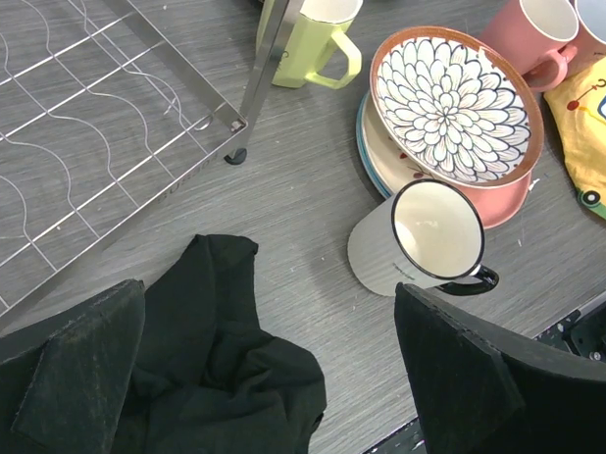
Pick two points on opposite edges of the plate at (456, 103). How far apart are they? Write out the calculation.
Real size ≈ 20.2 cm
Opposite edges: (379, 50), (532, 165)
Size in the image = √((532 - 379)² + (165 - 50)²) = 191 px
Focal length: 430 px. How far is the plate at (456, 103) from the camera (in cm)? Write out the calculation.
Depth = focal length · real size / size in the image = 430 · 20.2 / 191 = 45.5 cm
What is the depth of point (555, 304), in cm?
48.0
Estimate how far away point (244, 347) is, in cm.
32.8
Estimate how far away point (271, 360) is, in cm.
32.0
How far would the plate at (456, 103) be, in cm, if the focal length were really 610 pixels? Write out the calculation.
Depth = focal length · real size / size in the image = 610 · 20.2 / 191 = 64.5 cm
